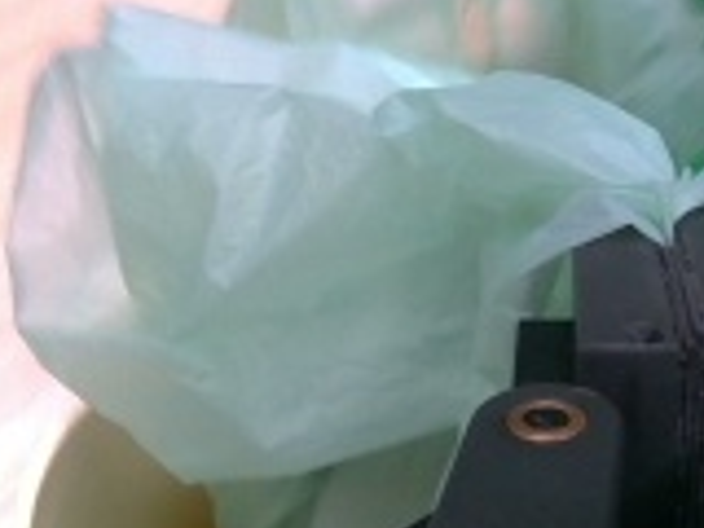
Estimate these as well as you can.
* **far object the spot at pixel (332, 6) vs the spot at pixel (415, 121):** spot at pixel (332, 6)
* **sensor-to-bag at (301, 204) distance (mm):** 113
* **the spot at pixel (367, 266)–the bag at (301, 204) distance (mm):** 12
